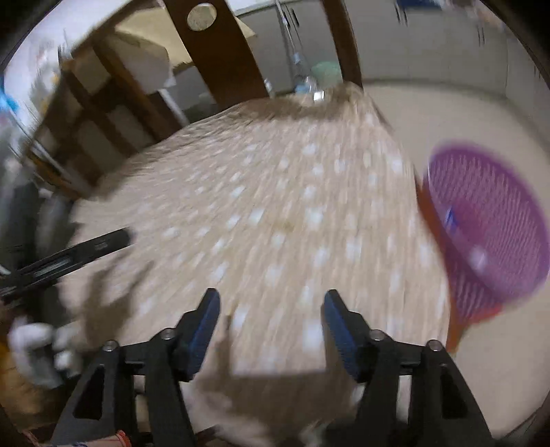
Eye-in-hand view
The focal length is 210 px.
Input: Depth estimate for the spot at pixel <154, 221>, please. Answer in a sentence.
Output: I'd estimate 0.274m.
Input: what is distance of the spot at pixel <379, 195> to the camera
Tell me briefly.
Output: 0.168m, roughly.
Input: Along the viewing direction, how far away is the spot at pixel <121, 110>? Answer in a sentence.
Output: The depth is 0.329m.
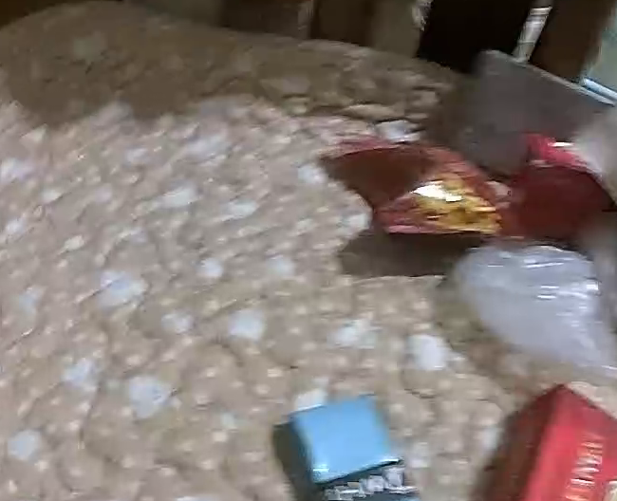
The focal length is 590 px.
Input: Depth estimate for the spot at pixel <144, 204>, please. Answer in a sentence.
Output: I'd estimate 0.242m.
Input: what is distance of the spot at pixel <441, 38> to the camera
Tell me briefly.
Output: 0.311m, roughly.
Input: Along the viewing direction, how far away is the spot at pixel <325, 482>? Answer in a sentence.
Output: The depth is 0.148m.
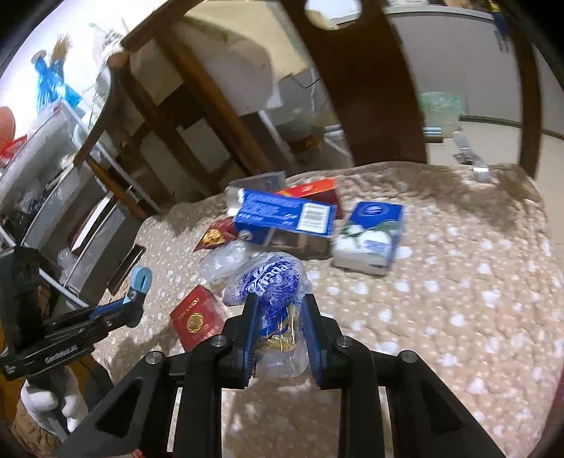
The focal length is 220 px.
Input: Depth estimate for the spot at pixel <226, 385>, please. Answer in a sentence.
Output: I'd estimate 0.064m.
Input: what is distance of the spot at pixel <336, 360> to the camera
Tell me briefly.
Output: 0.067m, roughly.
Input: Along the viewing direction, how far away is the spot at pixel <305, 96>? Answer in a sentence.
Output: The depth is 1.152m.
